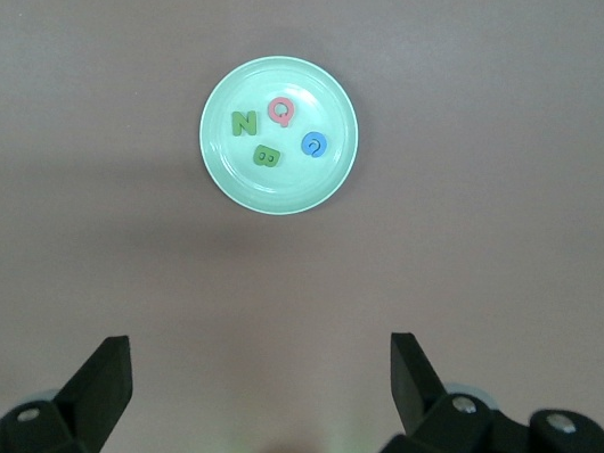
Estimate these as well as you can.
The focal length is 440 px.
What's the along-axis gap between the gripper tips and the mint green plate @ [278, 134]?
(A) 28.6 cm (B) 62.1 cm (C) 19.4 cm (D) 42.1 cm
D
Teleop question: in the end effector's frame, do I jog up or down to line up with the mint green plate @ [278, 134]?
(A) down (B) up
B
